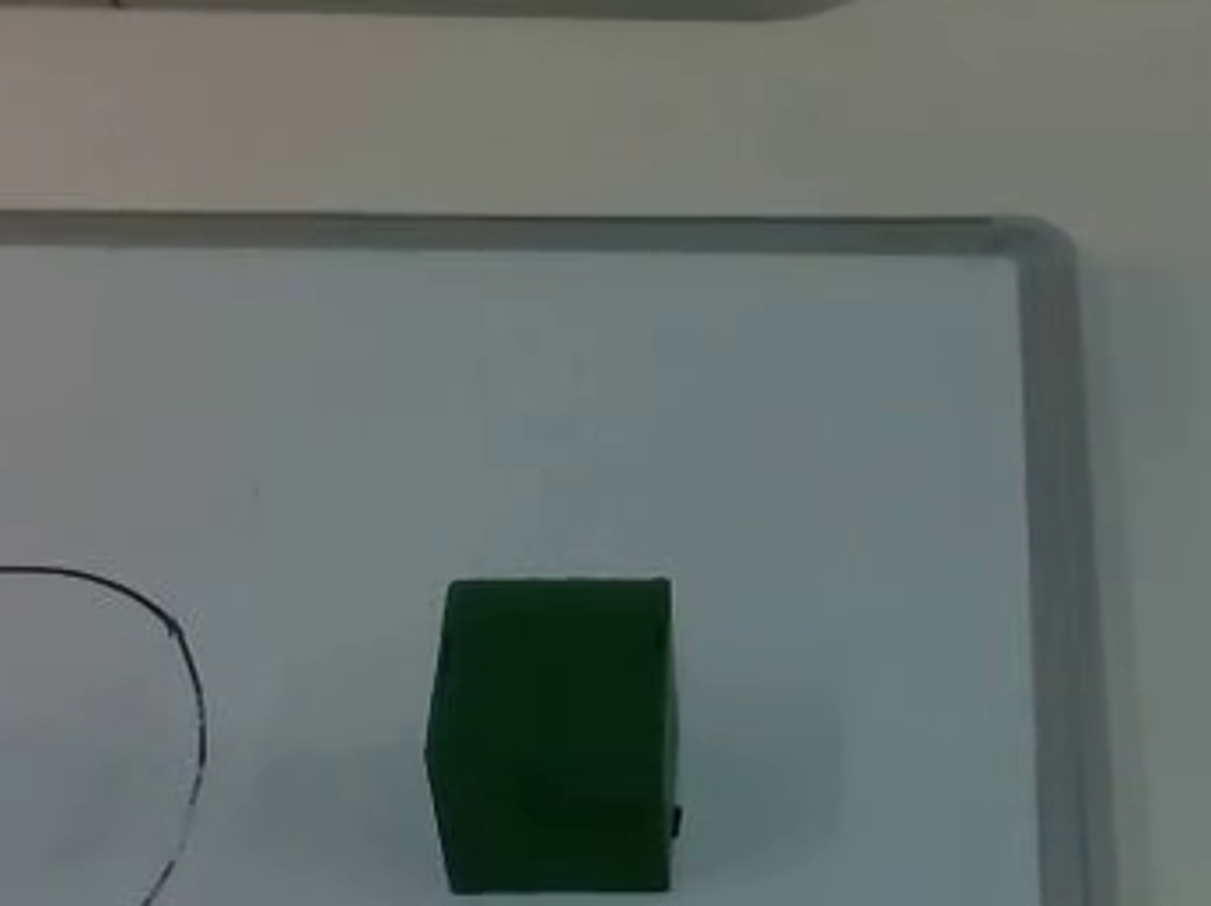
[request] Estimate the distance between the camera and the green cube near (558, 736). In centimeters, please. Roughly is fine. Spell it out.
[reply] Forty-four centimetres.
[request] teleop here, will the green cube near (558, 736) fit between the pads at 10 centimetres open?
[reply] Yes.
